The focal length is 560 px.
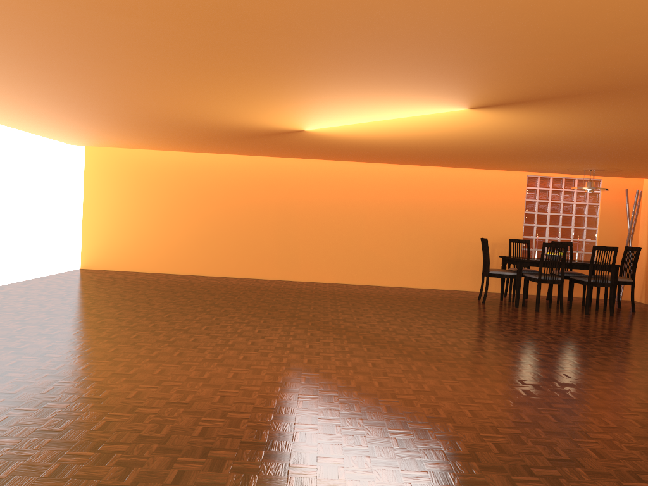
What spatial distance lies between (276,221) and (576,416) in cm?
567

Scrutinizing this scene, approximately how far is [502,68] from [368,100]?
1085mm

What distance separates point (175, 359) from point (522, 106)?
8.88ft

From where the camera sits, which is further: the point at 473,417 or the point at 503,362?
the point at 503,362

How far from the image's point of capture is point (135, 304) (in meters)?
5.42

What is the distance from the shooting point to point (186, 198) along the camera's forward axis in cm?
803

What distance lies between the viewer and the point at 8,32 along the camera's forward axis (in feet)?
8.60

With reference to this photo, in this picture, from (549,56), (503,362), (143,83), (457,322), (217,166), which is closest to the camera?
(549,56)

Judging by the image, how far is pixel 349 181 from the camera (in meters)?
8.02

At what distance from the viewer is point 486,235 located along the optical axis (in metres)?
8.06

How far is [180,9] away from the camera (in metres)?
2.18

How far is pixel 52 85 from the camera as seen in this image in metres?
3.76

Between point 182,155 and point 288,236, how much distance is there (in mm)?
1896

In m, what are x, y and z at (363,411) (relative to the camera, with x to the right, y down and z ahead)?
(0.19, 0.83, 2.76)

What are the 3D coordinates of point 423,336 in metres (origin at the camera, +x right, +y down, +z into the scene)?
(0.82, 0.78, 4.64)

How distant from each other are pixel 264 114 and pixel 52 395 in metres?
2.55

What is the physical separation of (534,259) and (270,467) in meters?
5.60

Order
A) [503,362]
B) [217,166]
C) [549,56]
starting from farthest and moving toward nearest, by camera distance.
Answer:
[217,166] → [503,362] → [549,56]

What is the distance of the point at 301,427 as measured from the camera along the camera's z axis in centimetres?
250

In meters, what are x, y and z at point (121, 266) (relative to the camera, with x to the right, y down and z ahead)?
(-2.91, 0.33, 8.07)

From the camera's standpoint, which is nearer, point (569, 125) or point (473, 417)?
point (473, 417)

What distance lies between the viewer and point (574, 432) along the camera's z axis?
8.64 feet

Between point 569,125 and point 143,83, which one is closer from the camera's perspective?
point 143,83
